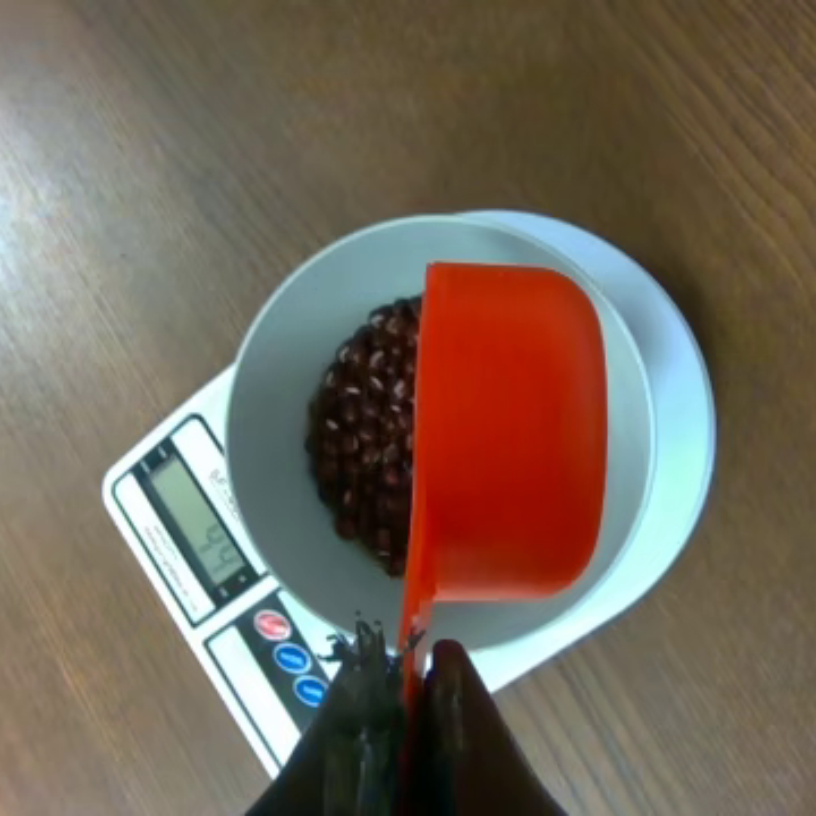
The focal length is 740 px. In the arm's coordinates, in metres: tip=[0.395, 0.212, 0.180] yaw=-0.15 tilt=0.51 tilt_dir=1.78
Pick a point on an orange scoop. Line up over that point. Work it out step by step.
Orange scoop: at (508, 477)
Where the gripper would land: (518, 521)
Error right in the picture ≈ 0.011 m
Error up in the picture ≈ 0.026 m
Picture right, in the arm's axes = (cos(yaw), sin(yaw)) = (cos(-0.15), sin(-0.15)) = (0.989, -0.149)
Picture up, in the arm's axes = (-sin(yaw), cos(yaw)) = (0.149, 0.989)
Move = error right × picture right + error up × picture up = 0.011 × (0.989, -0.149) + 0.026 × (0.149, 0.989) = (0.015, 0.024) m
Goal = tip + move = (0.395, 0.212) + (0.015, 0.024) = (0.410, 0.236) m
Length of the move = √(0.015² + 0.024²) = 0.028 m
Lined up already (within 0.02 m)? 0.028 ≥ 0.02, so no
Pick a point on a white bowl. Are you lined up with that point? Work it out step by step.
White bowl: at (363, 273)
Where the gripper would land: (518, 521)
Error right in the picture ≈ -0.042 m
Error up in the picture ≈ 0.081 m
Picture right, in the arm's axes = (cos(yaw), sin(yaw)) = (cos(-0.15), sin(-0.15)) = (0.989, -0.149)
Picture up, in the arm's axes = (-sin(yaw), cos(yaw)) = (0.149, 0.989)
Move = error right × picture right + error up × picture up = -0.042 × (0.989, -0.149) + 0.081 × (0.149, 0.989) = (-0.029, 0.086) m
Goal = tip + move = (0.395, 0.212) + (-0.029, 0.086) = (0.366, 0.298) m
Length of the move = √((-0.029)² + 0.086²) = 0.091 m
Lined up (within 0.02 m)? 0.091 ≥ 0.02, so no
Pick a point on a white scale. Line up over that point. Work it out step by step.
White scale: at (252, 633)
Where the gripper would land: (518, 521)
Error right in the picture ≈ -0.100 m
Error up in the picture ≈ -0.045 m
Picture right, in the arm's axes = (cos(yaw), sin(yaw)) = (cos(-0.15), sin(-0.15)) = (0.989, -0.149)
Picture up, in the arm's axes = (-sin(yaw), cos(yaw)) = (0.149, 0.989)
Move = error right × picture right + error up × picture up = -0.100 × (0.989, -0.149) + (-0.045) × (0.149, 0.989) = (-0.106, -0.030) m
Goal = tip + move = (0.395, 0.212) + (-0.106, -0.030) = (0.289, 0.182) m
Length of the move = √((-0.106)² + (-0.030)²) = 0.110 m
Lined up already (within 0.02 m)? 0.110 ≥ 0.02, so no
